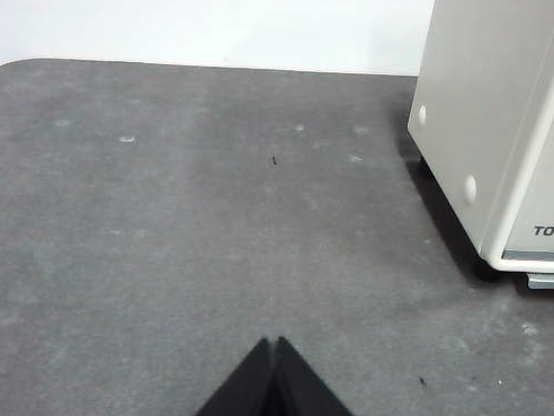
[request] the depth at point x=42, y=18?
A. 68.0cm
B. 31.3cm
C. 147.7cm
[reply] A
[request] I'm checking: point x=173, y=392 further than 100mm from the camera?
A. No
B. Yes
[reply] B
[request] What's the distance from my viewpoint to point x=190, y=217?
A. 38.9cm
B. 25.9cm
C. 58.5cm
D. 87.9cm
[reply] A
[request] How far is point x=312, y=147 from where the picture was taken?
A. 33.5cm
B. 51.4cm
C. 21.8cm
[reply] B
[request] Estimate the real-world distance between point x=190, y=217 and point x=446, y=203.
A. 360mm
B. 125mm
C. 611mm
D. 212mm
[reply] D
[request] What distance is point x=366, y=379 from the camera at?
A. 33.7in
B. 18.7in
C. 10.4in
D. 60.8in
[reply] C
